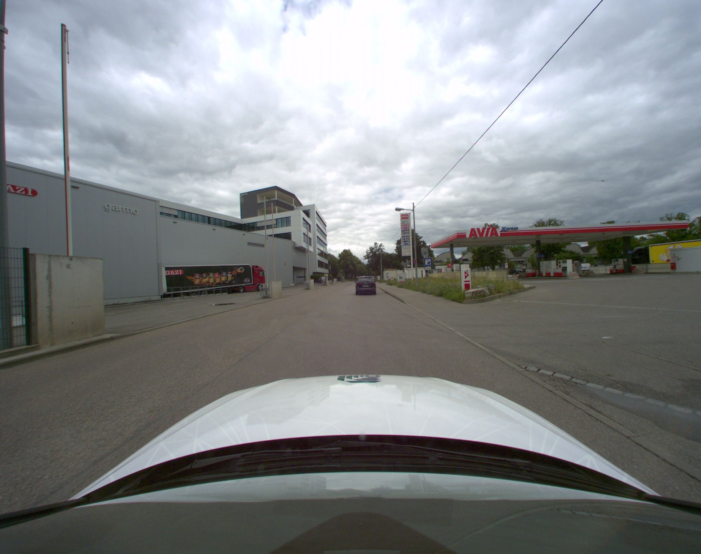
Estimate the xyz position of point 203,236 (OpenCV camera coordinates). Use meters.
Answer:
(-20.66, -5.17, 35.68)

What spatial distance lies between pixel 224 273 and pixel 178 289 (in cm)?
624

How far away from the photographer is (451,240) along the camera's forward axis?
101ft

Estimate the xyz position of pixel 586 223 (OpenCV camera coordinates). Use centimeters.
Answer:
(2383, -526, 2704)

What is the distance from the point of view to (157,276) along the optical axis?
81.7 feet

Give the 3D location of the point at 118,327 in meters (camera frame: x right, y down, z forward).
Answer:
(-7.85, 1.69, 8.67)

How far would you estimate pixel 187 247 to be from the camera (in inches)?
1323

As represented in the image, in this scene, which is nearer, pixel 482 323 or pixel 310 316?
pixel 482 323

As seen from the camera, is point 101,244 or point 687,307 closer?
point 687,307

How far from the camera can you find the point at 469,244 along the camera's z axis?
37.2 meters

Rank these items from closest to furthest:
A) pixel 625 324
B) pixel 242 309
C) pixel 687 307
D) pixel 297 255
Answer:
pixel 625 324 → pixel 687 307 → pixel 242 309 → pixel 297 255

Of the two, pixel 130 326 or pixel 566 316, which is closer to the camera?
pixel 566 316

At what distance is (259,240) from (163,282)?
20.3 m

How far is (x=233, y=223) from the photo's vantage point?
6281 centimetres

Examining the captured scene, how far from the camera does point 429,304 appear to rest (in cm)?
1284

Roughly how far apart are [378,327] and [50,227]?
25.3m

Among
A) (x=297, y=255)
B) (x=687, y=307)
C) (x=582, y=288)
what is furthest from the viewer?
(x=297, y=255)

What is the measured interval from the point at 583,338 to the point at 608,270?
138 ft

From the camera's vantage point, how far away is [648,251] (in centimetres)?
4023

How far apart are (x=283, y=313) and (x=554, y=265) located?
31.4 m

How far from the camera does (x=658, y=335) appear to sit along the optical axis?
17.8 feet

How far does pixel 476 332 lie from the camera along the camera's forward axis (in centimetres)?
673

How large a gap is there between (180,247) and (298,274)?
34767mm
